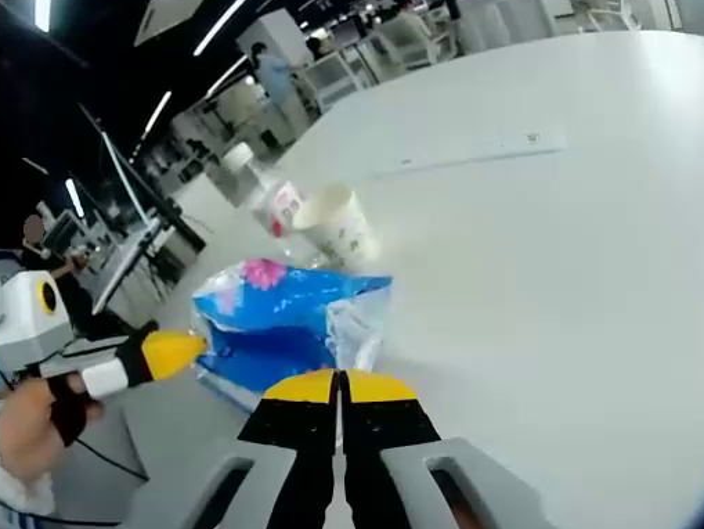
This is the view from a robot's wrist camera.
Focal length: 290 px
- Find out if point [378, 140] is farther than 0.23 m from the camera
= yep
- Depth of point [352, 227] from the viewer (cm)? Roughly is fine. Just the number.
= 30
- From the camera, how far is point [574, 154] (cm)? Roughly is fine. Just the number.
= 25
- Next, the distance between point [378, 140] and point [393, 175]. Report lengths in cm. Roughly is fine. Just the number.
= 17
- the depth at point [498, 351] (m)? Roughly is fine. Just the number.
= 0.19
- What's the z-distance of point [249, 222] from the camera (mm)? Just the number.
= 625
